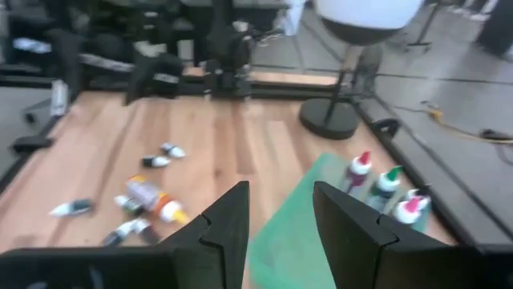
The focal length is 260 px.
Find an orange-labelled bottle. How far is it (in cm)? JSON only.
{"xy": [159, 204], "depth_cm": 38.3}
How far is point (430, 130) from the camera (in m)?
2.444
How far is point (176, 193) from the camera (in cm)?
44.2
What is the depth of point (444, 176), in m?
1.950
